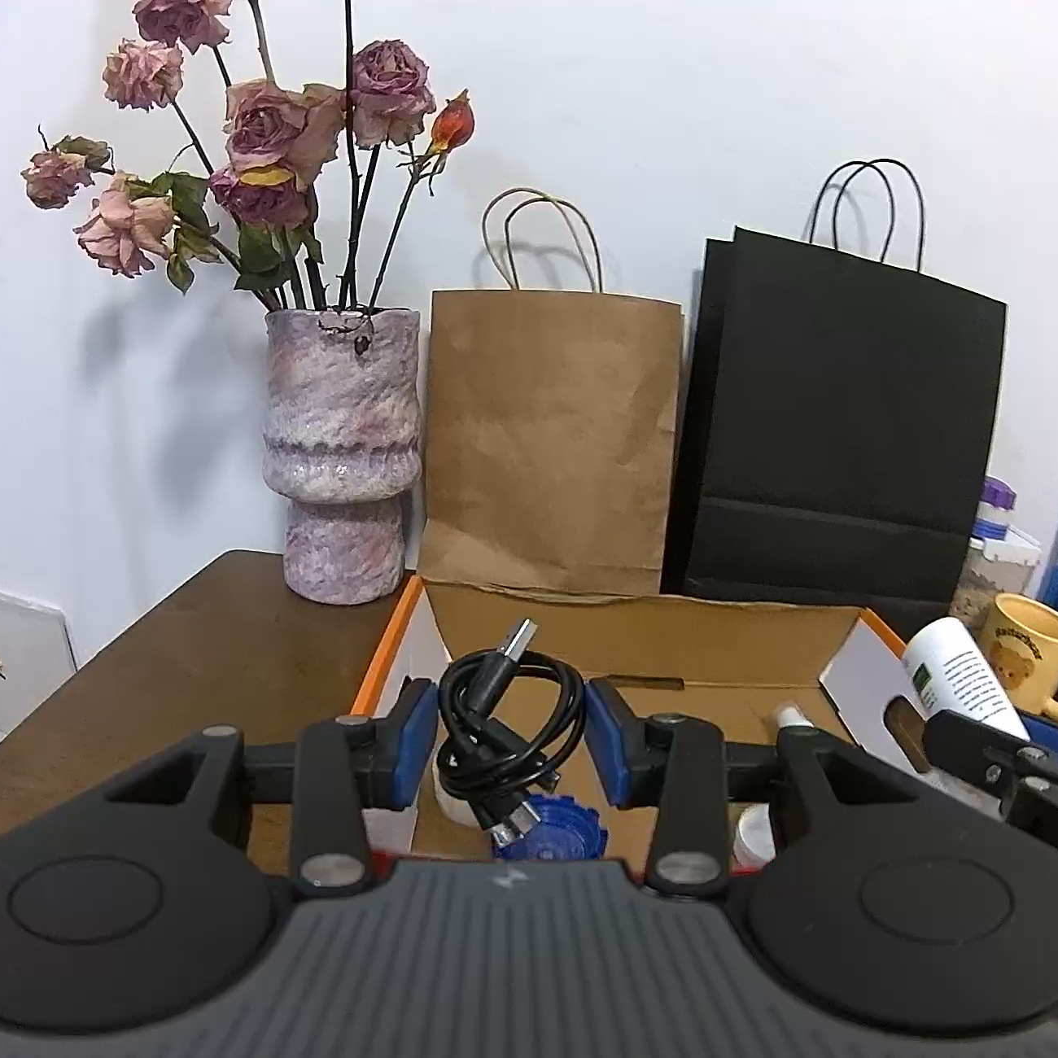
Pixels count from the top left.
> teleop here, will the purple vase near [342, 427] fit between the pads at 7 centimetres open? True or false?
False.
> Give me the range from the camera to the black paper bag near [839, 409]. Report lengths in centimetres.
40.7 centimetres.
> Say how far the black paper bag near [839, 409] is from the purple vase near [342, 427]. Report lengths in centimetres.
37.8 centimetres.
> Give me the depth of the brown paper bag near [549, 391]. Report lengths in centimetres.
48.0 centimetres.
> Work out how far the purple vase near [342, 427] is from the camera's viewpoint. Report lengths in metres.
0.441 metres.
